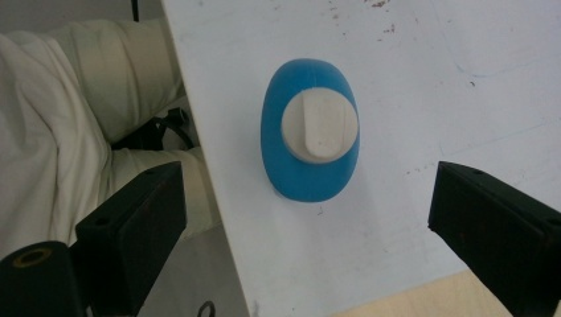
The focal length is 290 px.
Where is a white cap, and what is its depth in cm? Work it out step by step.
Pixel: (320, 120)
Opposite edges: (320, 87), (320, 163)
Size in pixels = 163 − 87 = 76 px
Real size ≈ 3.3 cm
Distance = focal length × real size / size in pixels = 290 × 3.3 / 76 = 12.6 cm
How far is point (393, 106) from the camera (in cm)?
32.3
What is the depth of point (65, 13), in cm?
107.8
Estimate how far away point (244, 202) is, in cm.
30.8
